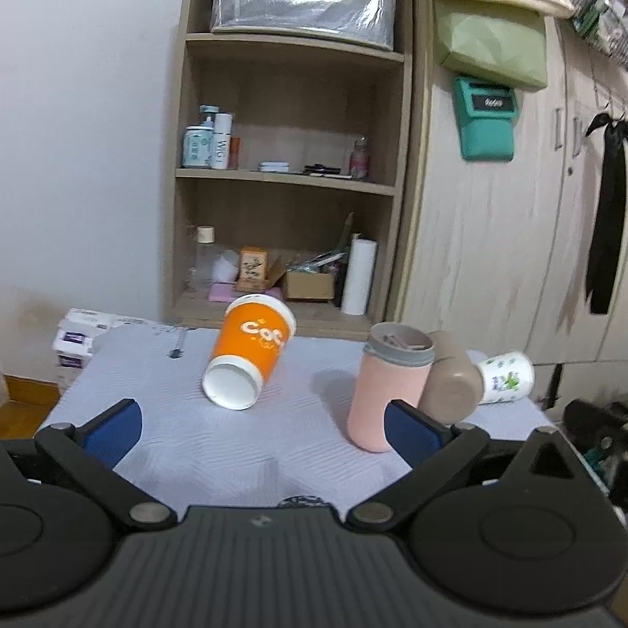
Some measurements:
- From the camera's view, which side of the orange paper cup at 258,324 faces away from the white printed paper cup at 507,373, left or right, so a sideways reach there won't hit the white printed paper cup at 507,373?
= left
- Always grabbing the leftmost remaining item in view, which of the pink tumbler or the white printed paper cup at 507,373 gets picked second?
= the white printed paper cup
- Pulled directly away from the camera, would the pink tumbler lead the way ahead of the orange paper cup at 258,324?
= no
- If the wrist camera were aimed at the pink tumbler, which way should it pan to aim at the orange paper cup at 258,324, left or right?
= left
